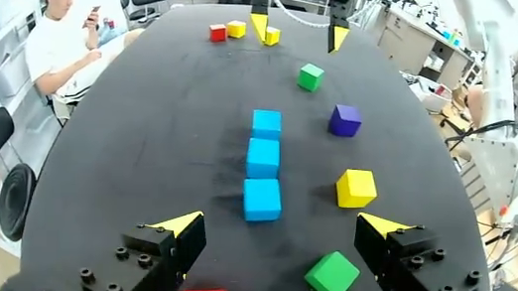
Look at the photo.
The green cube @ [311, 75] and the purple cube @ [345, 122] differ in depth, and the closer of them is the purple cube.
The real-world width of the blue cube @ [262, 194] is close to 0.031 m.
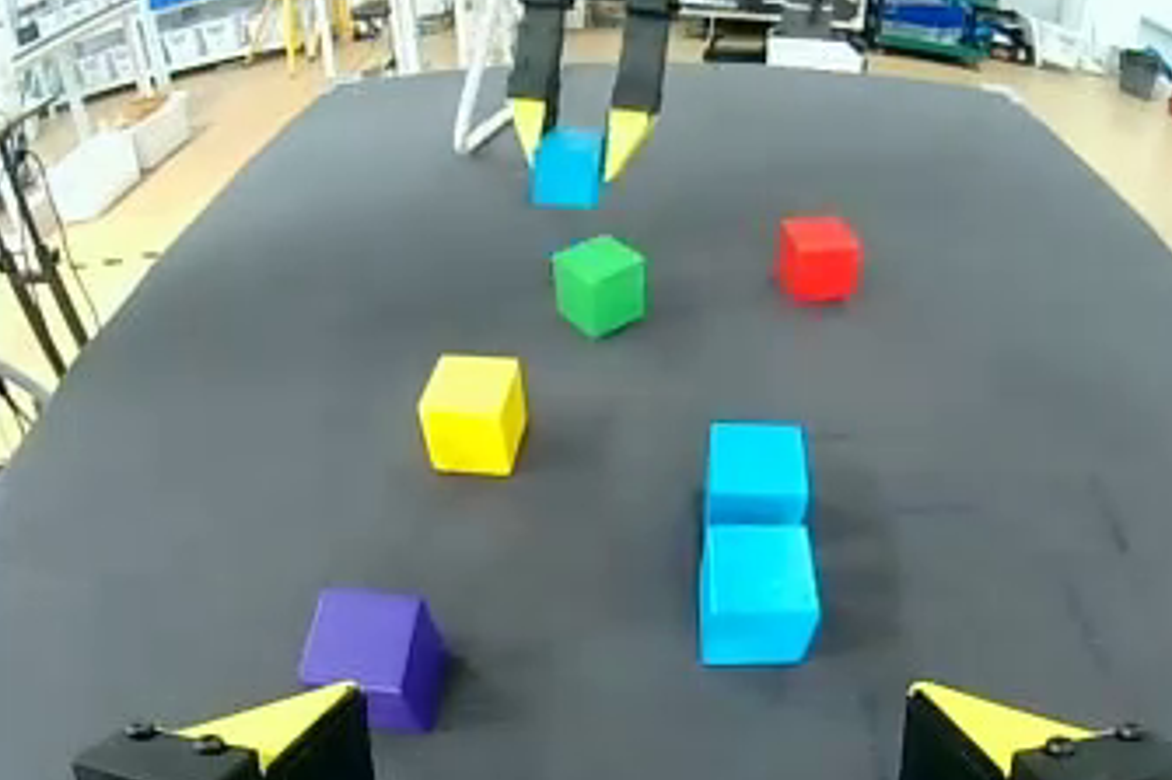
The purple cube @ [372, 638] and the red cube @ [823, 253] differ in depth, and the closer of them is the purple cube.
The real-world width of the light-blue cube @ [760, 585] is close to 0.032 m.
